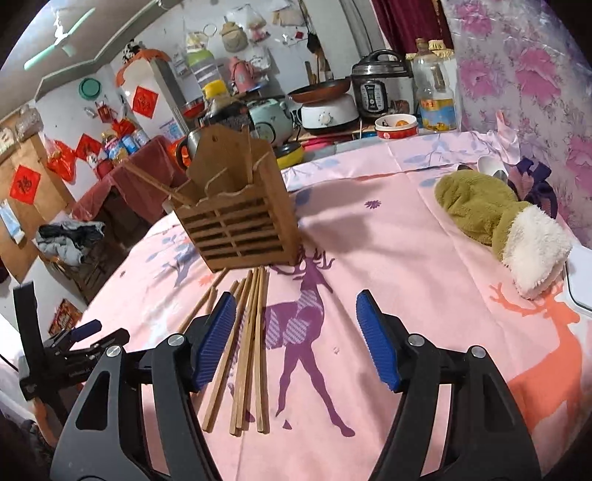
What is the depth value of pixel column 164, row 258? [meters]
0.430 meters

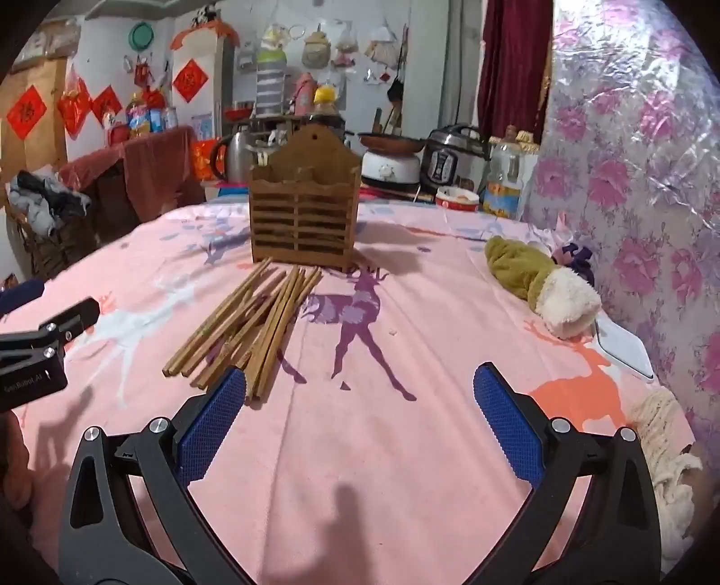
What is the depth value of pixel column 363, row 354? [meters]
0.234 meters

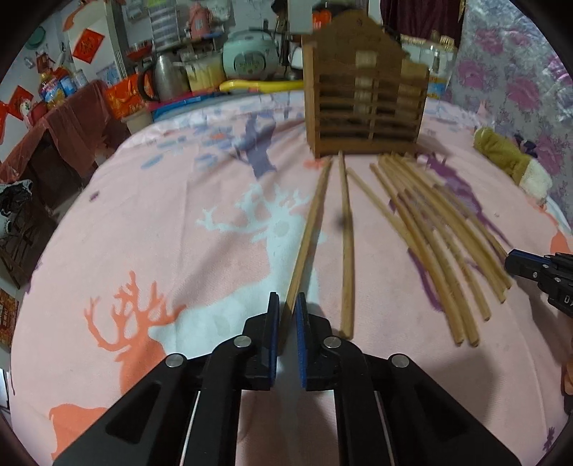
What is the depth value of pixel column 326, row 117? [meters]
0.208 meters

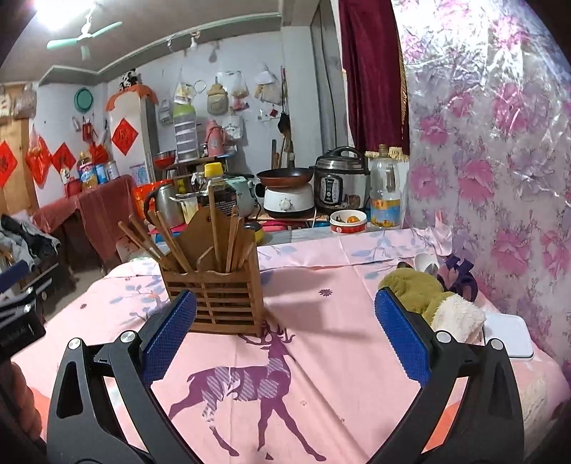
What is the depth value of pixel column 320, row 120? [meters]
2.045 meters

